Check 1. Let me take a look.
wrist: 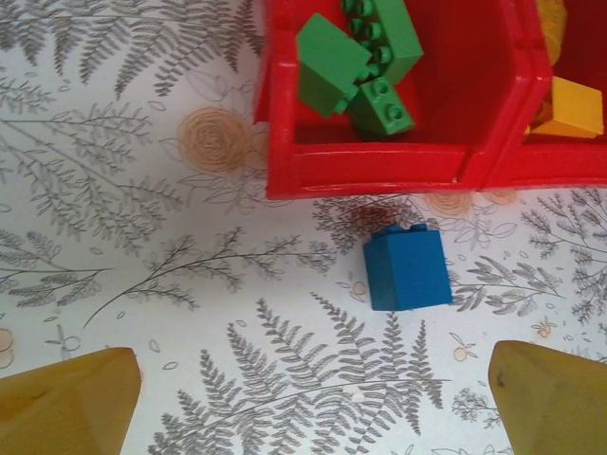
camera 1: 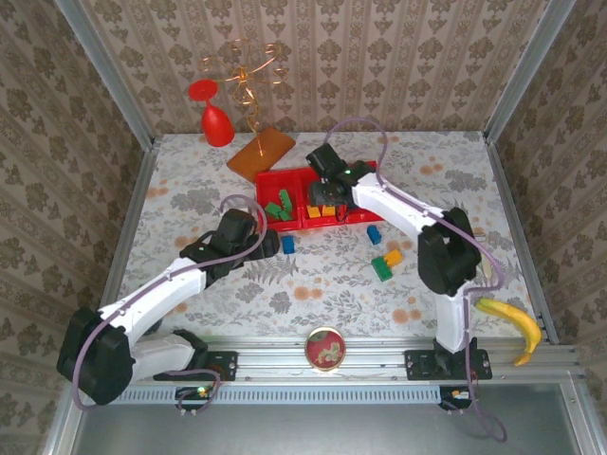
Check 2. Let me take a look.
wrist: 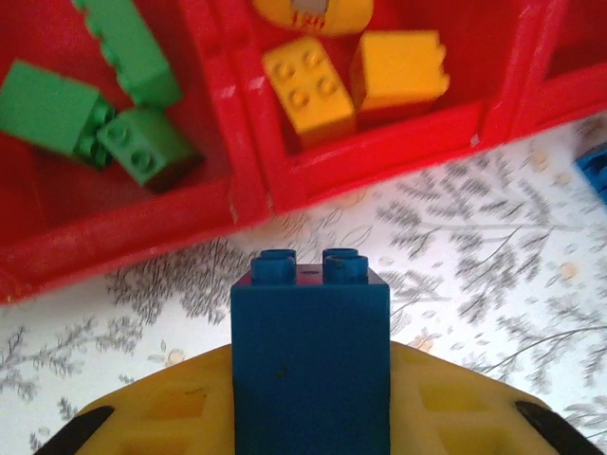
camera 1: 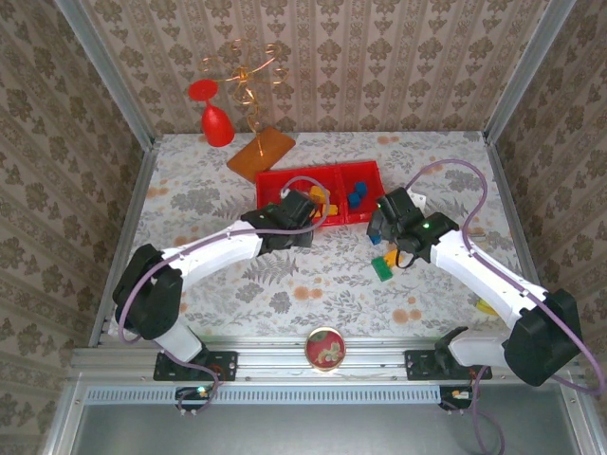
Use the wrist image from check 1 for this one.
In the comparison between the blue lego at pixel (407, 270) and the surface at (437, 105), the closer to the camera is the blue lego at pixel (407, 270).
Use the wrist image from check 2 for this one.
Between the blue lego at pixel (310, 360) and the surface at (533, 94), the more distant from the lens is the surface at (533, 94).
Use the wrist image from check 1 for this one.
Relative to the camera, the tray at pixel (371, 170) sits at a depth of 7 in.
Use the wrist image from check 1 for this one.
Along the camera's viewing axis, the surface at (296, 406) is 7 in out.
